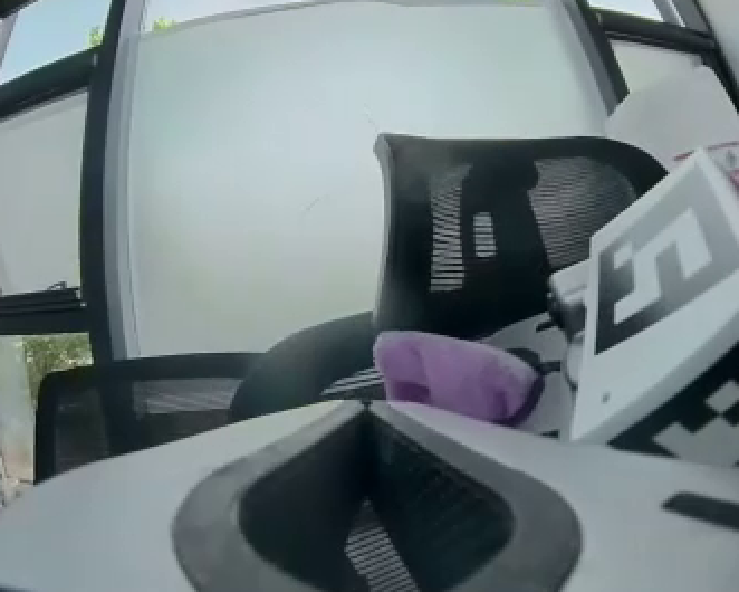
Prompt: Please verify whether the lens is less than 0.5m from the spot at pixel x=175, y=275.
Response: no

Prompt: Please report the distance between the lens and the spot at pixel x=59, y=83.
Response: 74.2cm

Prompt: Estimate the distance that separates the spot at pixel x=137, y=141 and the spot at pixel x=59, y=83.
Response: 41.7cm

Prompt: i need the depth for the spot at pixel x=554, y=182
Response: 29.9cm

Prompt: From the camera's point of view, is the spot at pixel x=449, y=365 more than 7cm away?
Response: yes

